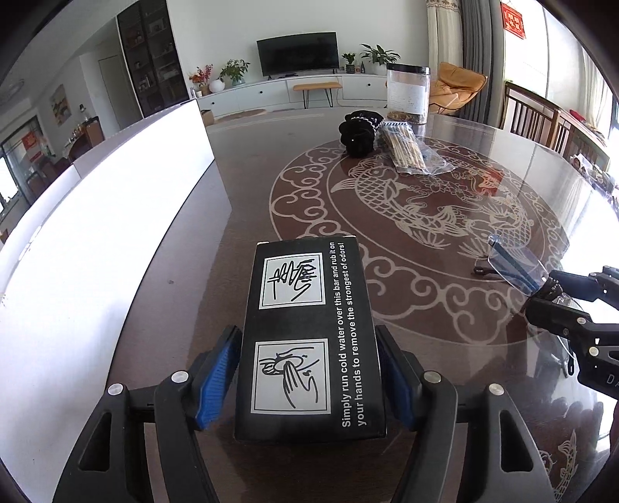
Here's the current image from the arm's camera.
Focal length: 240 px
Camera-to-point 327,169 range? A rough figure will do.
About 25 cm
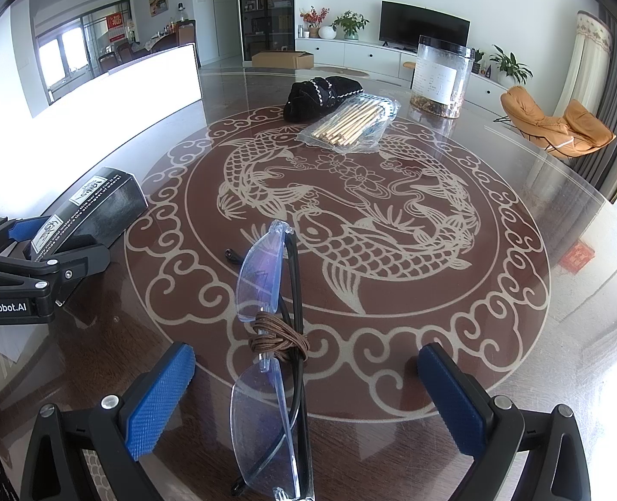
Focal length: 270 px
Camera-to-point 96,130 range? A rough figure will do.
About 22 cm
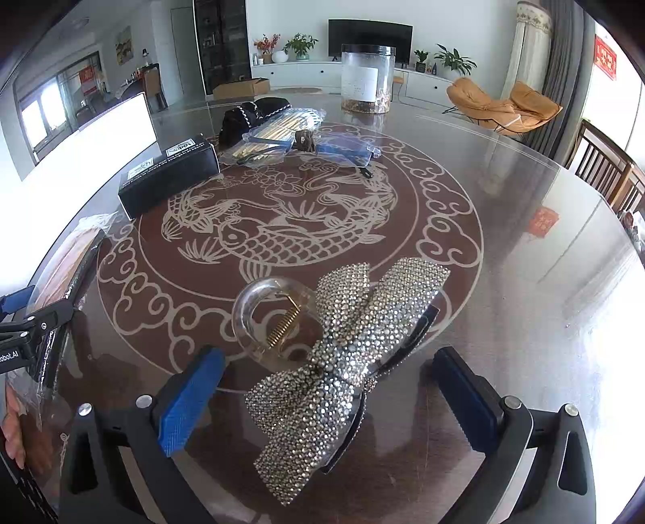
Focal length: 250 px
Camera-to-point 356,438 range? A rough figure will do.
About 9 cm
